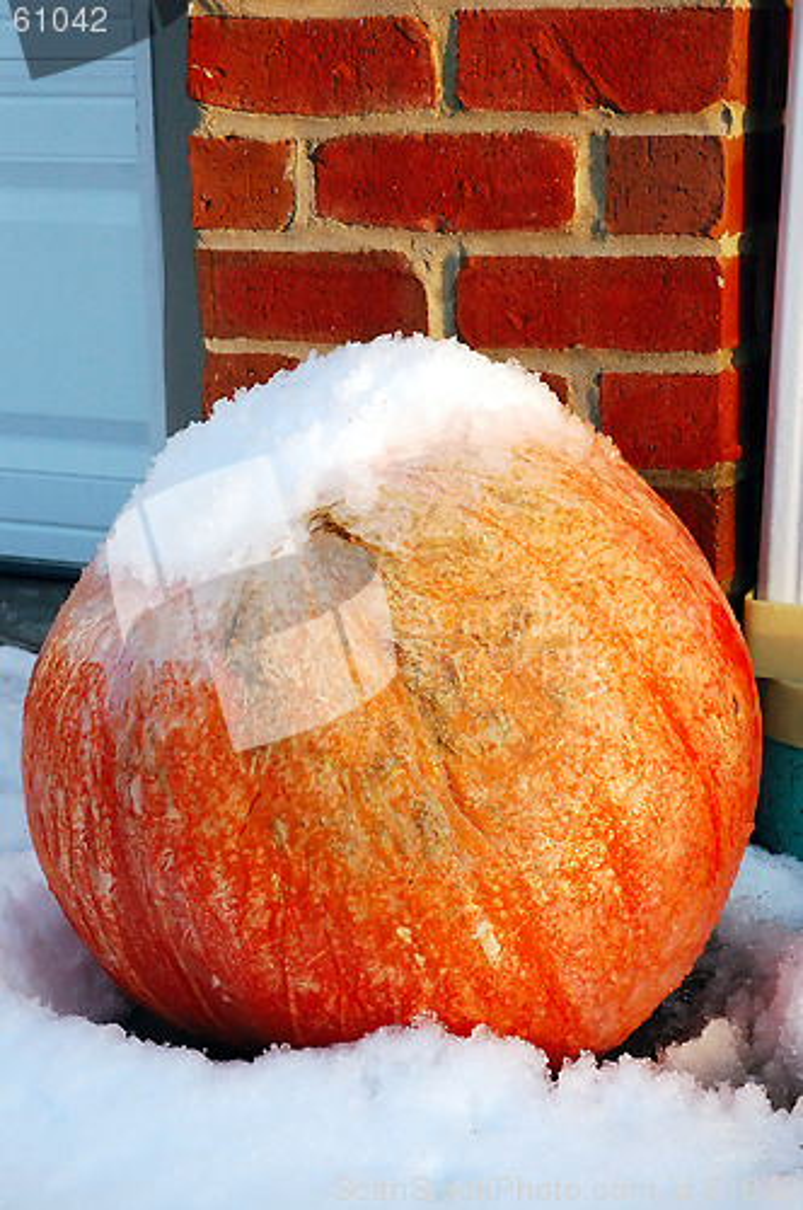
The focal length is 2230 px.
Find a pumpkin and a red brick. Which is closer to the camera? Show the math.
Pumpkin: at (393, 722), depth ~ 125.8 cm
Red brick: at (603, 59), depth ~ 153.0 cm
Comparison: 125.8 < 153.0
Answer: pumpkin
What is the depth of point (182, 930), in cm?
129.0
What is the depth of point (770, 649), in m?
1.597
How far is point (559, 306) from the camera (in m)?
1.578
